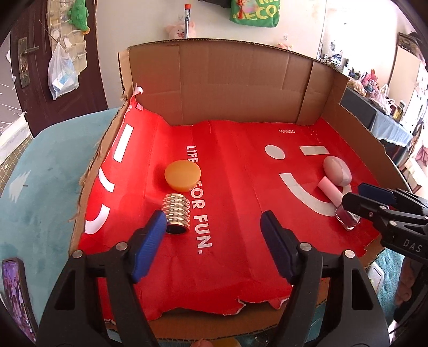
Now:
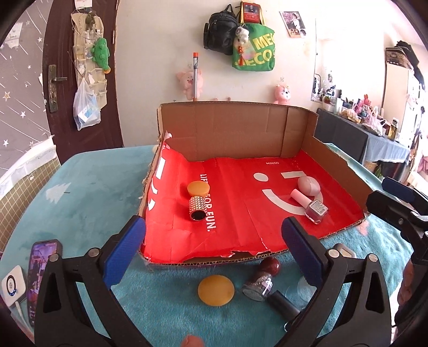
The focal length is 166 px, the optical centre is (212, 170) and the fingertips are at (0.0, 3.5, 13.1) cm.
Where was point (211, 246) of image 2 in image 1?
[206, 283]
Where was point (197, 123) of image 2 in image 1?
[182, 70]
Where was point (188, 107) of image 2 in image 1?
[170, 47]
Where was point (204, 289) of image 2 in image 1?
out of view
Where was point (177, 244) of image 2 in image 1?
[148, 284]
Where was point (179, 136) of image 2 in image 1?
[155, 91]
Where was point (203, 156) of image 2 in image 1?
[193, 118]
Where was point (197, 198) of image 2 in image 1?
[175, 199]
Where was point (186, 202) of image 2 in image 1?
[161, 202]
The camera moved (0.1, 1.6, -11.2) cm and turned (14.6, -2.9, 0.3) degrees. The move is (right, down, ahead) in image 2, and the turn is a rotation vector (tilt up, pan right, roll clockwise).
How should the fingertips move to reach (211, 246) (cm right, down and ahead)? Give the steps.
Same point in image 1: (206, 283)
Lens distortion: too large to triangulate
Estimated depth ~ 19.6 cm
Right of the camera ~ -0.1 cm
Down from the camera ~ 9.7 cm
Offset = (right, down, depth) - fingertips = (-0.1, 9.7, 19.6) - (0.0, 3.5, 13.1) = (-0.1, 6.2, 6.5) cm
Between the fingers? no
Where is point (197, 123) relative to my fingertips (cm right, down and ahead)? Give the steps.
Same point in image 1: (182, 70)
Lens distortion: too large to triangulate
Estimated depth ~ 33.4 cm
Right of the camera ~ -3.2 cm
Down from the camera ~ -9.8 cm
Offset = (right, down, depth) - fingertips = (-3.2, -9.8, 33.4) - (0.0, 3.5, 13.1) = (-3.2, -13.3, 20.3) cm
Between the fingers? no
